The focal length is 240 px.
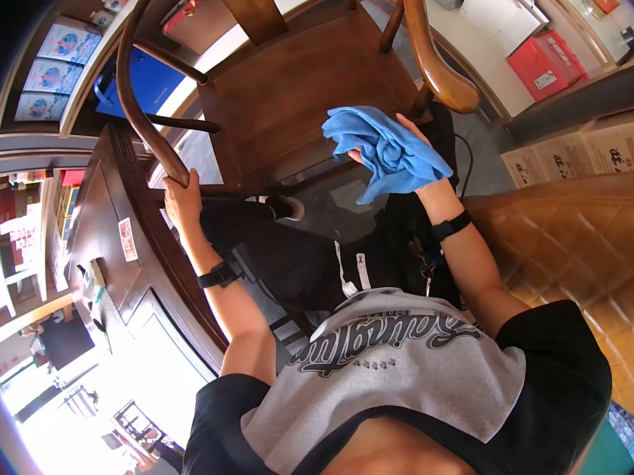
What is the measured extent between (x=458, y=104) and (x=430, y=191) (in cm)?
15.6

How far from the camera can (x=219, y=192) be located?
0.624 metres

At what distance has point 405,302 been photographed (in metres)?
0.304

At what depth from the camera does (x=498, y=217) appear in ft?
1.005

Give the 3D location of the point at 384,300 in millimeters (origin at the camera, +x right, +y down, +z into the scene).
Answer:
(91, 86, 316)

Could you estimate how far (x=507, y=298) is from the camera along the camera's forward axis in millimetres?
227

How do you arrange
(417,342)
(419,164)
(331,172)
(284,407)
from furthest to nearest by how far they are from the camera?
(331,172) → (419,164) → (417,342) → (284,407)

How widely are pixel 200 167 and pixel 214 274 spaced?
3.160 ft

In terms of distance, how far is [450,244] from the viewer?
341 millimetres

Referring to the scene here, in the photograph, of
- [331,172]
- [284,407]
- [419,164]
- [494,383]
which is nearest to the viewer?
[494,383]

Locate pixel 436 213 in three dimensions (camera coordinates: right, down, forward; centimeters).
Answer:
(18.6, -3.8, 34.9)

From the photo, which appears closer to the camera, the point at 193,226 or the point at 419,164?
the point at 419,164

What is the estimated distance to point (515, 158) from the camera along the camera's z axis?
27.97 inches

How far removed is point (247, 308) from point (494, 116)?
106.4 cm

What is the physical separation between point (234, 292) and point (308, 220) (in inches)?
27.59

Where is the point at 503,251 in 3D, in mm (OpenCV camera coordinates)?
(313, 24, 322)

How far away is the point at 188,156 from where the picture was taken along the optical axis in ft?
3.570

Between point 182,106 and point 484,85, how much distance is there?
1.226m

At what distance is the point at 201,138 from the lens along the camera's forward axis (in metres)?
1.080

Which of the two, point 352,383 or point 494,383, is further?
point 352,383

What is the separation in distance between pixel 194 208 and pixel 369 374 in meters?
0.352

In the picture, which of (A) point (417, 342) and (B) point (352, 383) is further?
(A) point (417, 342)

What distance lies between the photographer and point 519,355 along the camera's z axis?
126mm
